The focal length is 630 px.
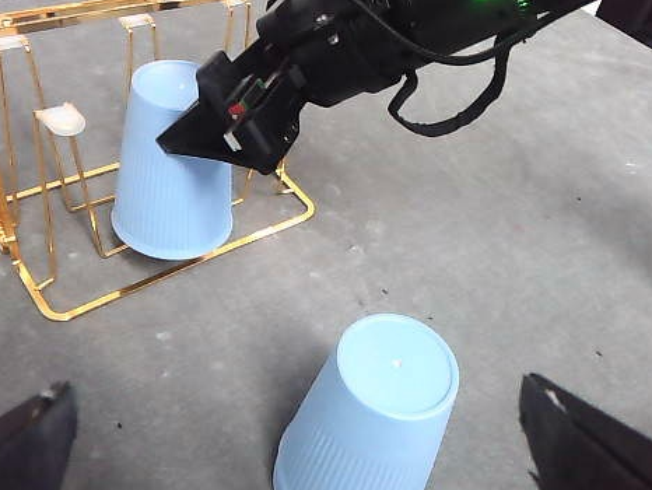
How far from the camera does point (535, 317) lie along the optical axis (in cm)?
50.0

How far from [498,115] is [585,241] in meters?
0.188

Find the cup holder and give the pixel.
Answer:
(10, 118)

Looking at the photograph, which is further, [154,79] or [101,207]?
[101,207]

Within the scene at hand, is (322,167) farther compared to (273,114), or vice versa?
(322,167)

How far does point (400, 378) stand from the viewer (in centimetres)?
28.3

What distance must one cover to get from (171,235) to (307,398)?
0.481ft

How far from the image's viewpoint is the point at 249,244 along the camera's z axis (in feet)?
1.631

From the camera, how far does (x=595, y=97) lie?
76.5 cm

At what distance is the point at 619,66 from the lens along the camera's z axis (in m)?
0.830

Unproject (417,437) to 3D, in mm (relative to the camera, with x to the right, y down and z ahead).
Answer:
(40, 85, 283)

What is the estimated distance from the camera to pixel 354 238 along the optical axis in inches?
20.60

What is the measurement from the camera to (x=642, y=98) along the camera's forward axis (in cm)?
78.3

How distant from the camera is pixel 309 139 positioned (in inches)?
23.83

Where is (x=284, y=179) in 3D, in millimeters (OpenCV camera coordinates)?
(-36, -57, 555)

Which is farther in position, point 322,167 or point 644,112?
point 644,112

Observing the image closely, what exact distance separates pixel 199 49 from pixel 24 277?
34.8 centimetres

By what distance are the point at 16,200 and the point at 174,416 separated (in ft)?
0.695
